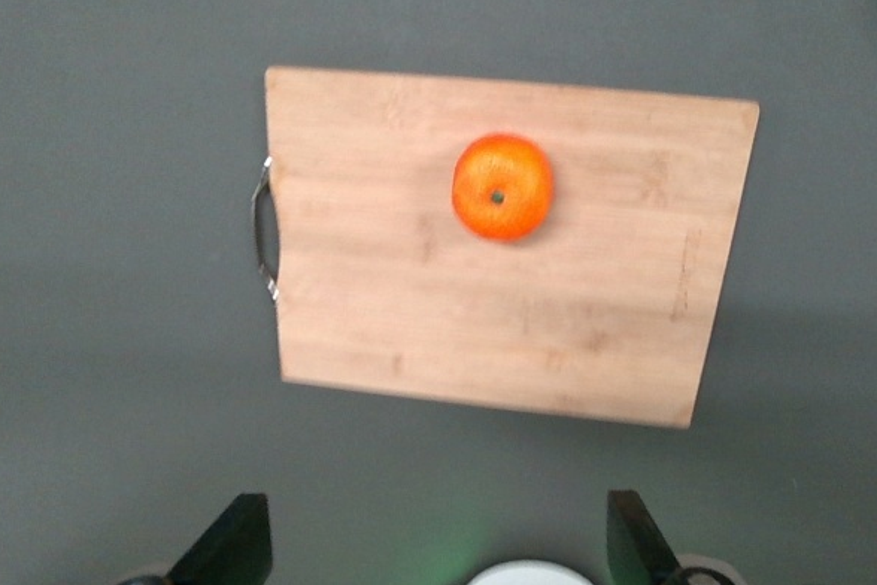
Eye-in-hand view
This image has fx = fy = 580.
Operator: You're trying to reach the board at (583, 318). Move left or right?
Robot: right
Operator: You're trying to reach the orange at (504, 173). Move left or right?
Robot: right
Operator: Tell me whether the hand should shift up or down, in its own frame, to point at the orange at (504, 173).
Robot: up
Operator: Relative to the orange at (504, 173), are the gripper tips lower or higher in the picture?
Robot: lower
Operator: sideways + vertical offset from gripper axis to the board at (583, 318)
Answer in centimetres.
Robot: right: 8.9, up: 3.3
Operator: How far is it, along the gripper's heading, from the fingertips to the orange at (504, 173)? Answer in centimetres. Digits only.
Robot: 19.8
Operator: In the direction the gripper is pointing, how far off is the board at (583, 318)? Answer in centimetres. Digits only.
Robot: 26.7
